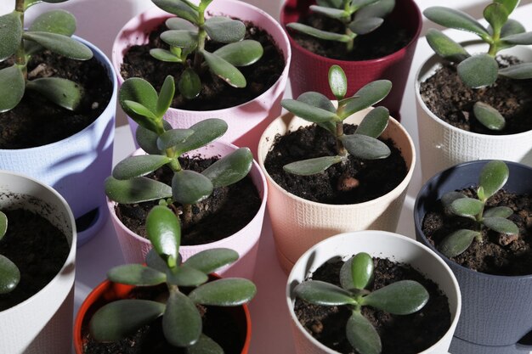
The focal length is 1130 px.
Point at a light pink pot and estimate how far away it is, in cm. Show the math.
Position in the image: (233, 242)
Edge pixels: (119, 240), (263, 213)
Size in the image = √((263 - 119)² + (240 - 213)²) = 147 px
Real size ≈ 9.7 cm
Depth = focal length · real size / size in the image = 1130 · 9.7 / 147 = 74.6 cm
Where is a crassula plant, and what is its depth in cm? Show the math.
Position in the image: (336, 120)
Edge pixels: (284, 169), (391, 83)
Size in the image = √((391 - 284)² + (169 - 83)²) = 137 px
Real size ≈ 9.3 cm
Depth = focal length · real size / size in the image = 1130 · 9.3 / 137 = 76.7 cm
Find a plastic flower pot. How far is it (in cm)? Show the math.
Position in the image: (328, 216)
Edge pixels: (272, 221), (415, 162)
Size in the image = √((415 - 272)² + (221 - 162)²) = 155 px
Real size ≈ 10.5 cm
Depth = focal length · real size / size in the image = 1130 · 10.5 / 155 = 76.5 cm
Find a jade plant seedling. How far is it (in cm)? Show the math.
Position in the image: (170, 154)
Edge pixels: (119, 101), (211, 193)
Size in the image = √((211 - 119)² + (193 - 101)²) = 130 px
Real size ≈ 8.3 cm
Depth = focal length · real size / size in the image = 1130 · 8.3 / 130 = 72.1 cm
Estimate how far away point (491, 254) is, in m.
0.752
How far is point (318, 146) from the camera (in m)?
0.821
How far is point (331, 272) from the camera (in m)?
0.742
